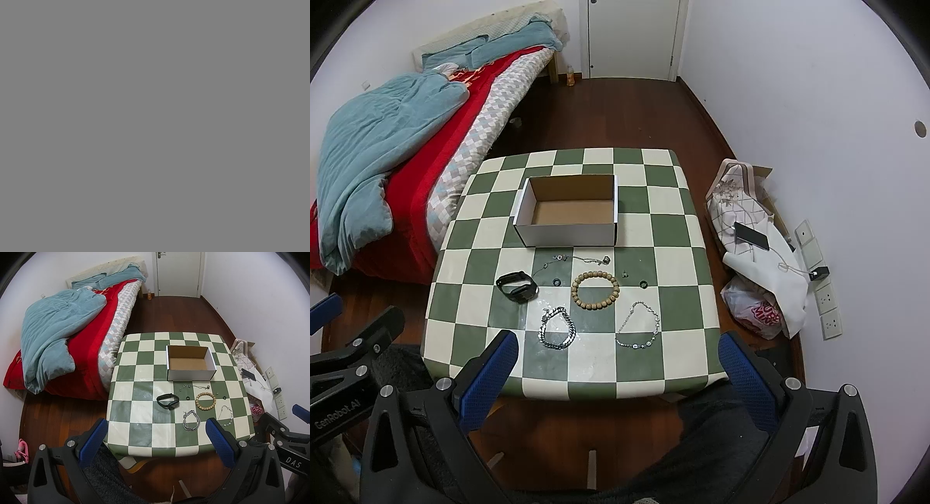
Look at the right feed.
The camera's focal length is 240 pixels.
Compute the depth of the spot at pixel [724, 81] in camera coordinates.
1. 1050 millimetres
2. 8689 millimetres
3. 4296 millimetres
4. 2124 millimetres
1.
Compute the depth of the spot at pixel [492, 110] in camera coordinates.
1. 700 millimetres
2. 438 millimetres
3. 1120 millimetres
1.
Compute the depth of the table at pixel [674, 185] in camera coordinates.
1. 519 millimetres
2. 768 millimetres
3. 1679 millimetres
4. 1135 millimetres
1.
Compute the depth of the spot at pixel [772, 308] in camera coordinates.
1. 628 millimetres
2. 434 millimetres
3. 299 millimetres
1.
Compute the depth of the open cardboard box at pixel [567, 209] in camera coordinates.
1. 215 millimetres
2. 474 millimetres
2.
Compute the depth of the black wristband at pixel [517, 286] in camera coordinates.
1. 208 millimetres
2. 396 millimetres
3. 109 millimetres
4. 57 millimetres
2.
